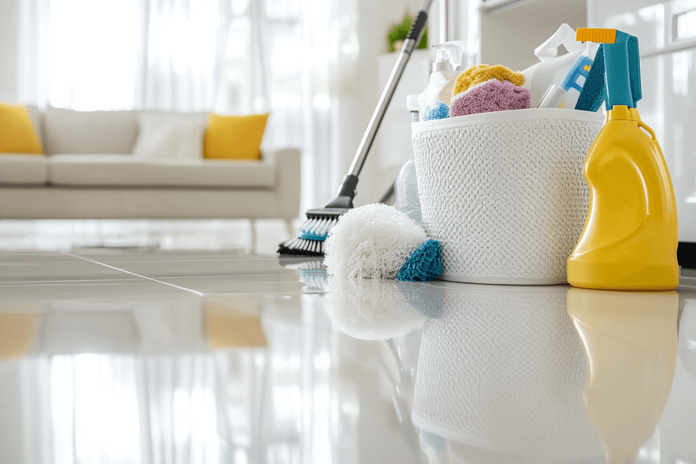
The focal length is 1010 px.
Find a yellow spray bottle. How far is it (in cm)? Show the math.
Pixel: (624, 183)
Edges: (614, 30), (631, 289)
Apparent size = sqrt((631 - 614)**2 + (289 - 30)**2) = 260 px
True size ~ 27.0 cm
Depth = focal length * true size / apparent size = 1010 * 27.0 / 260 = 104.9 cm
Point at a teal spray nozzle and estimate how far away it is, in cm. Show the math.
Pixel: (611, 70)
Edges: (609, 109), (613, 29)
Apparent size = sqrt((613 - 609)**2 + (109 - 29)**2) = 80 px
True size ~ 8.6 cm
Depth = focal length * true size / apparent size = 1010 * 8.6 / 80 = 108.6 cm
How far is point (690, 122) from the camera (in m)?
1.384
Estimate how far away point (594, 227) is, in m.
1.059
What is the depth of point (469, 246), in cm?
113.0
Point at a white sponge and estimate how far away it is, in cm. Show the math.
Pixel: (372, 243)
Edges: (324, 259), (422, 227)
Apparent size = sqrt((422 - 324)**2 + (259 - 227)**2) = 103 px
True size ~ 11.7 cm
Depth = focal length * true size / apparent size = 1010 * 11.7 / 103 = 114.7 cm
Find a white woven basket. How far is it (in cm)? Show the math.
Pixel: (505, 192)
Edges: (463, 281), (545, 109)
Apparent size = sqrt((545 - 463)**2 + (281 - 109)**2) = 191 px
True size ~ 21.0 cm
Depth = focal length * true size / apparent size = 1010 * 21.0 / 191 = 111.0 cm
